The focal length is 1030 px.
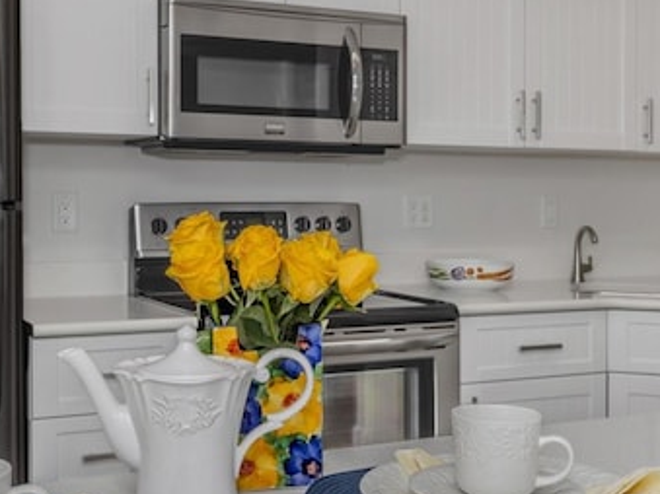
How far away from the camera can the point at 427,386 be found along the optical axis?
2.68m

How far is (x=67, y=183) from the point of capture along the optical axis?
287 centimetres

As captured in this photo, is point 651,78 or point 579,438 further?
point 651,78

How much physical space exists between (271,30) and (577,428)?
5.42ft

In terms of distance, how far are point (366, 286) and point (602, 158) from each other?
293 cm

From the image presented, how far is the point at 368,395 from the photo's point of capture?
8.51ft

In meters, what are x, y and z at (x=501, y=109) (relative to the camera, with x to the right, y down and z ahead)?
(0.52, -0.42, 3.20)

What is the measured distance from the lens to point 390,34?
114 inches

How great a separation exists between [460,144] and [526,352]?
2.21ft

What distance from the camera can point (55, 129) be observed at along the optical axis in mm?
2564

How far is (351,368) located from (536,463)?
1635 millimetres

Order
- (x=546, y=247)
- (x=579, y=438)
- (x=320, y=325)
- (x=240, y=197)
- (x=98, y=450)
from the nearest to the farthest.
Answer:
(x=320, y=325)
(x=579, y=438)
(x=98, y=450)
(x=240, y=197)
(x=546, y=247)

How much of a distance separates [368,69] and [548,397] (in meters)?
1.05

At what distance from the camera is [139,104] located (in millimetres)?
2658

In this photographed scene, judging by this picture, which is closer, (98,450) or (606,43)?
(98,450)

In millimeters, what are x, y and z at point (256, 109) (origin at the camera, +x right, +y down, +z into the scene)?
(-198, -364, 2738)

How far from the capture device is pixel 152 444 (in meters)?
0.91

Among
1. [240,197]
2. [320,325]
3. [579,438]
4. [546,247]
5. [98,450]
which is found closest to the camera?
[320,325]

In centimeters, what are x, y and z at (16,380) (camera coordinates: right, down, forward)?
(-67, 28, 213)

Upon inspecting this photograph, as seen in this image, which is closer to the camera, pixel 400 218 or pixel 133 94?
pixel 133 94

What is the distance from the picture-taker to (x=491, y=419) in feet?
3.06

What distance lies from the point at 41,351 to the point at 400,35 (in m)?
1.34

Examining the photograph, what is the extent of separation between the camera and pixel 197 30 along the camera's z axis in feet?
8.69
